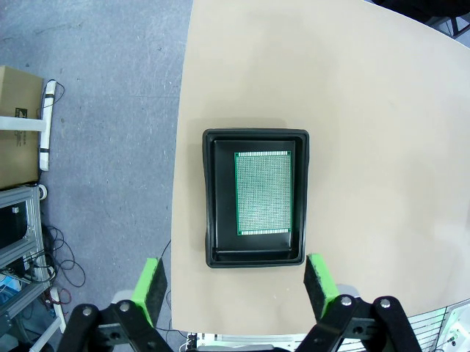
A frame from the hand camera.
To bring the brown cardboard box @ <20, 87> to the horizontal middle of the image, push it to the right.
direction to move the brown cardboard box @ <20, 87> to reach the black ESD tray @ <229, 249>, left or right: right
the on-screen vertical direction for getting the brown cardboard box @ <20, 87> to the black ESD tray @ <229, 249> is down
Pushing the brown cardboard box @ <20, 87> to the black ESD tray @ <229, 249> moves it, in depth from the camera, closer
